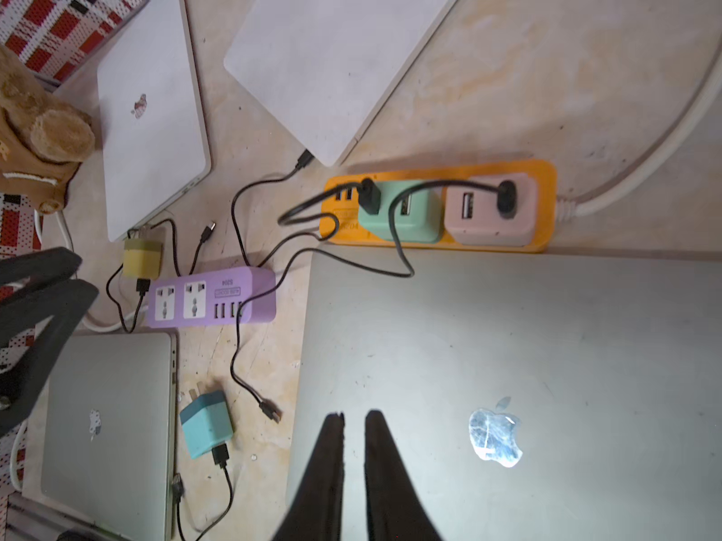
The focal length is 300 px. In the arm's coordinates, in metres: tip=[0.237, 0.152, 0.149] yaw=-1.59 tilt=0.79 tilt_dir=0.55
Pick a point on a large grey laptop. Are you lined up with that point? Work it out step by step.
Large grey laptop: pixel (571, 375)
Spot straight below the gripper: (442, 378)
Offset right in the picture: about 0.073 m
Offset up in the picture: about 0.007 m
Picture right, in the arm's axes = (cos(yaw), sin(yaw)) = (cos(-1.59), sin(-1.59)) = (-0.019, -1.000)
Picture up, in the arm's axes = (-sin(yaw), cos(yaw)) = (1.000, -0.019)
Move = offset right * picture right + offset up * picture up = 0.073 * (-0.019, -1.000) + 0.007 * (1.000, -0.019) = (0.006, -0.073) m
Goal = tip + move = (0.237, 0.152) + (0.006, -0.073) = (0.243, 0.079) m
Length of the move = sqrt(0.006^2 + (-0.073)^2) = 0.073 m
Lined up (within 0.02 m)? 0.073 >= 0.02, so no
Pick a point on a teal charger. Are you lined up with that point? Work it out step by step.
Teal charger: pixel (205, 428)
Spot straight below the gripper: (442, 378)
Offset right in the picture: about -0.218 m
Offset up in the picture: about -0.059 m
Picture right, in the arm's axes = (cos(yaw), sin(yaw)) = (cos(-1.59), sin(-1.59)) = (-0.019, -1.000)
Picture up, in the arm's axes = (-sin(yaw), cos(yaw)) = (1.000, -0.019)
Move = offset right * picture right + offset up * picture up = -0.218 * (-0.019, -1.000) + (-0.059) * (1.000, -0.019) = (-0.055, 0.219) m
Goal = tip + move = (0.237, 0.152) + (-0.055, 0.219) = (0.182, 0.371) m
Length of the move = sqrt((-0.055)^2 + 0.219^2) = 0.226 m
Lined up (within 0.02 m)? 0.226 >= 0.02, so no
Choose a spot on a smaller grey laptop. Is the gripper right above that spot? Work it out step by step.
Smaller grey laptop: pixel (111, 412)
Spot straight below the gripper: (442, 378)
Offset right in the picture: about -0.416 m
Offset up in the picture: about -0.074 m
Picture right, in the arm's axes = (cos(yaw), sin(yaw)) = (cos(-1.59), sin(-1.59)) = (-0.019, -1.000)
Picture up, in the arm's axes = (-sin(yaw), cos(yaw)) = (1.000, -0.019)
Move = offset right * picture right + offset up * picture up = -0.416 * (-0.019, -1.000) + (-0.074) * (1.000, -0.019) = (-0.066, 0.417) m
Goal = tip + move = (0.237, 0.152) + (-0.066, 0.417) = (0.171, 0.569) m
Length of the move = sqrt((-0.066)^2 + 0.417^2) = 0.422 m
Lined up (within 0.02 m)? 0.422 >= 0.02, so no
